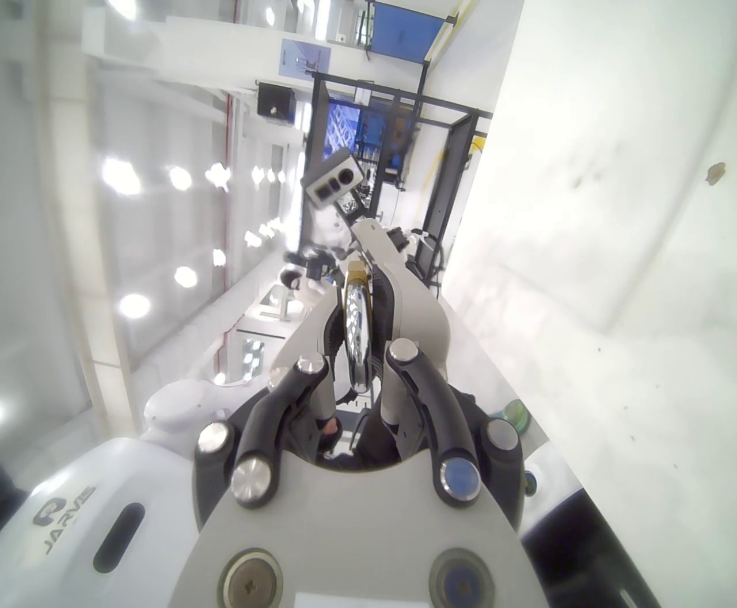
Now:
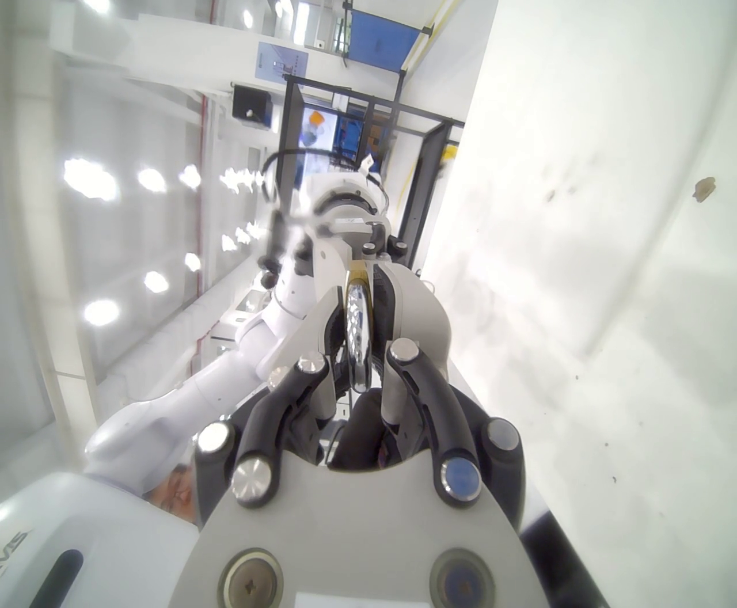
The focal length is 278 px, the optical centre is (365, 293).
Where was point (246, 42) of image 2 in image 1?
[269, 39]
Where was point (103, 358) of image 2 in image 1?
[137, 349]
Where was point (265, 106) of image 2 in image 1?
[289, 102]
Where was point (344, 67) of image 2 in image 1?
[367, 60]
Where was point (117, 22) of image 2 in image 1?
[145, 25]
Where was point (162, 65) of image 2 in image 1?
[189, 66]
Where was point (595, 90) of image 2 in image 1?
[617, 83]
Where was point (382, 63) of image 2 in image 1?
[405, 54]
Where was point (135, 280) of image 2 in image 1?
[165, 275]
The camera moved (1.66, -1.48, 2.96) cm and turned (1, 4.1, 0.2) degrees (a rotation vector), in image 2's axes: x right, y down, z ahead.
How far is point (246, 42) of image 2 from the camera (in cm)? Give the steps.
In image 1: (269, 39)
Lens distortion: too large to triangulate
Depth by eye ≈ 301.4 cm
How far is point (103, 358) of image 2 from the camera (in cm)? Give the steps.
In image 1: (137, 349)
Lens distortion: too large to triangulate
Depth by eye ≈ 408.6 cm
